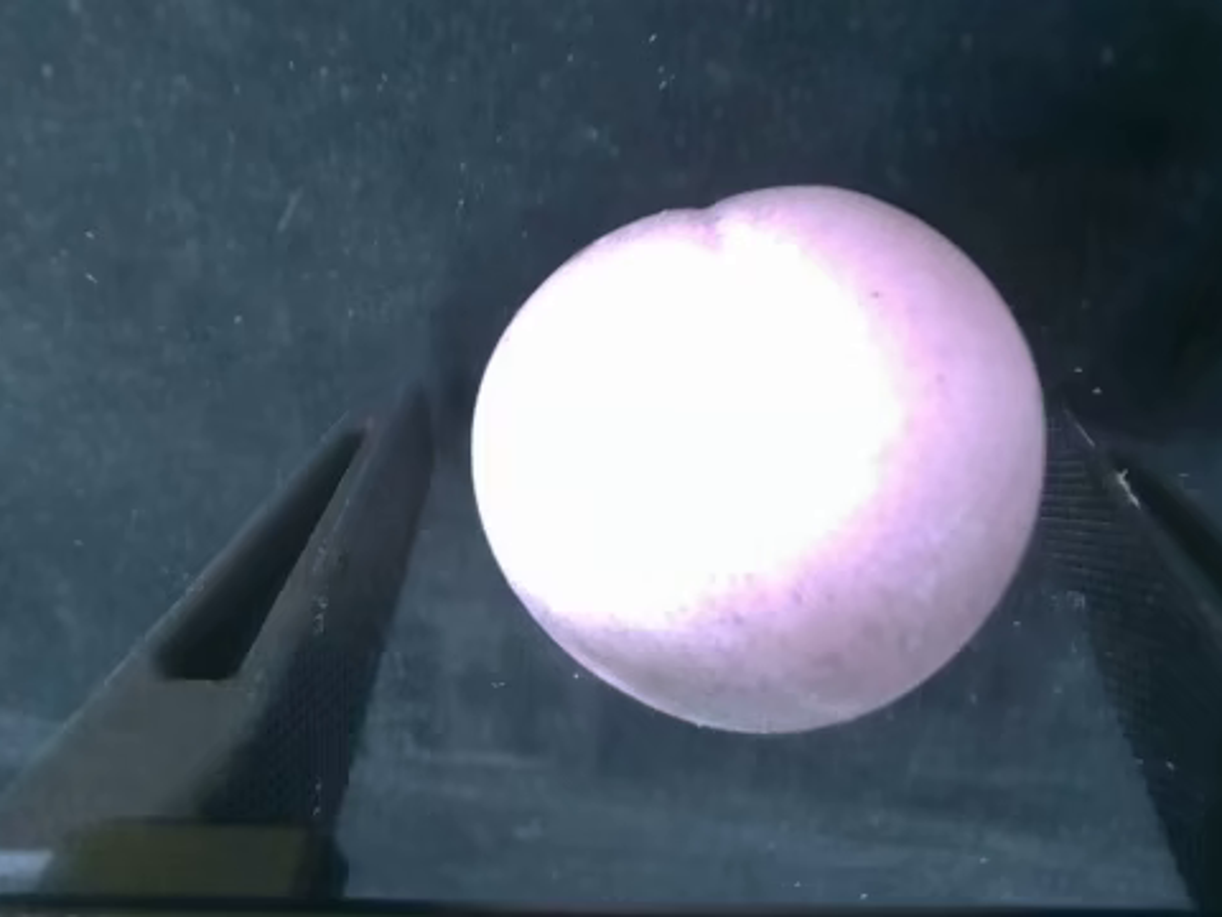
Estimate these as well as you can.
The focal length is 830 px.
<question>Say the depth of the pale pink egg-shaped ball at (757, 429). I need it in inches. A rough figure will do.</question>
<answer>3 in</answer>
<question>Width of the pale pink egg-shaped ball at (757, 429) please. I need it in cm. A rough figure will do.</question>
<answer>6 cm</answer>
